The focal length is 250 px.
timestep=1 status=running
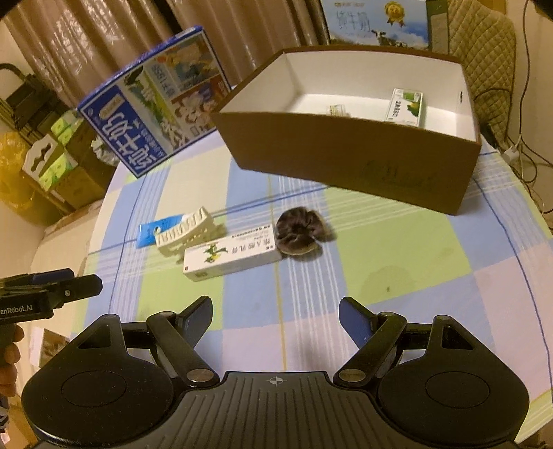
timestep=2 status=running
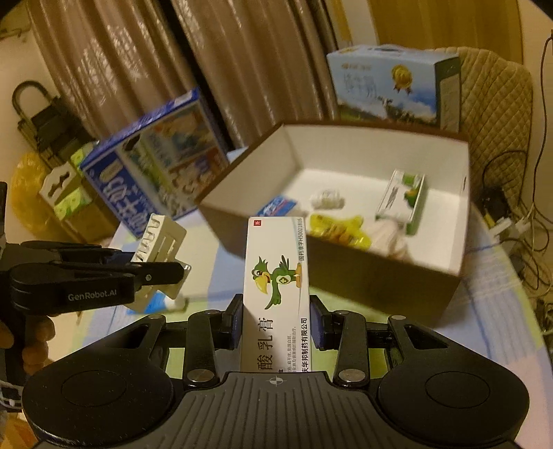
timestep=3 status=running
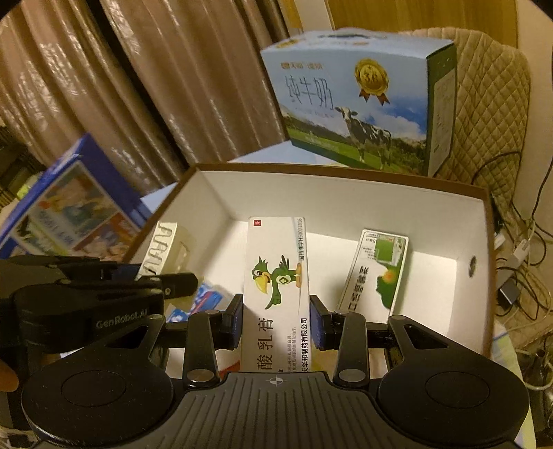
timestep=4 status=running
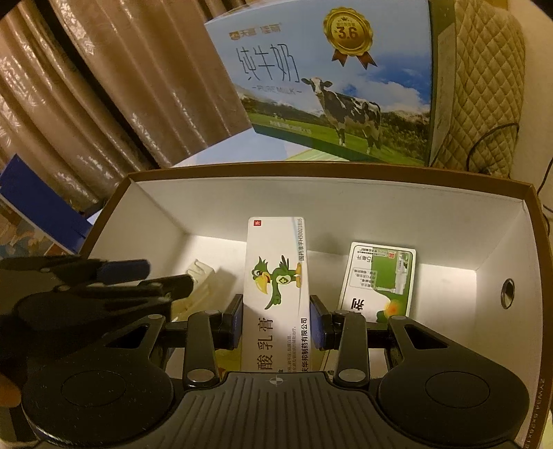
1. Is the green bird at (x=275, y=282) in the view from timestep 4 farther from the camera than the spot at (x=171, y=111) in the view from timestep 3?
No
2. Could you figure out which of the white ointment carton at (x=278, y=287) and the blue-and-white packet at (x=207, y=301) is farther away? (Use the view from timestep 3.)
The blue-and-white packet
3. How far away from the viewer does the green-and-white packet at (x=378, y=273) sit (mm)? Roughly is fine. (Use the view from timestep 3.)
251 mm
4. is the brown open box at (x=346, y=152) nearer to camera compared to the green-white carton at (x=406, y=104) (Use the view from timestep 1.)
Yes
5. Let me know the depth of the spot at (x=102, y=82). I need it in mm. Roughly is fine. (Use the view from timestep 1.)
1197 mm
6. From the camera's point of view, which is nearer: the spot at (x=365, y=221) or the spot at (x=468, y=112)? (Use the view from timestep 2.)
The spot at (x=365, y=221)
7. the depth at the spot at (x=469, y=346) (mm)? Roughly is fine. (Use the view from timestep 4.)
159 mm
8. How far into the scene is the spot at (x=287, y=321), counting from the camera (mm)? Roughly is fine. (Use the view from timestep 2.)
126 mm
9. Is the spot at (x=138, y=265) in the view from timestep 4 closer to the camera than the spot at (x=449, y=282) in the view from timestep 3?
Yes
